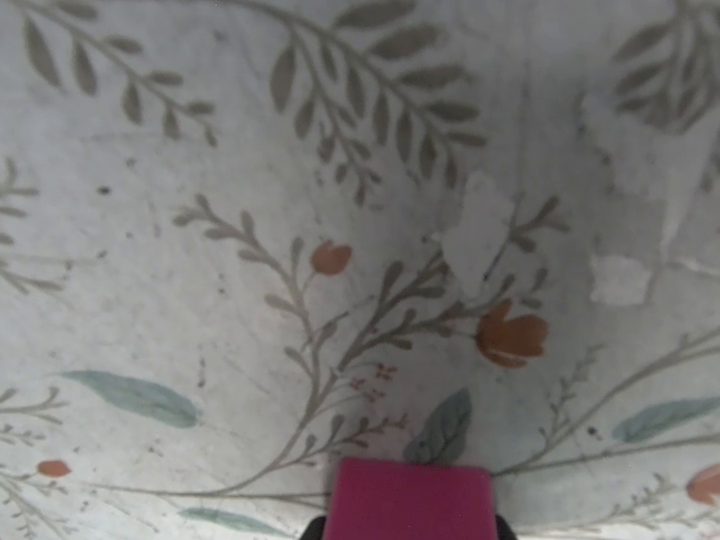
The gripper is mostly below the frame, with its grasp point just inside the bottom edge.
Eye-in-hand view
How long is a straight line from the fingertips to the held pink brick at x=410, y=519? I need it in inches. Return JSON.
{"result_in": 0.9}

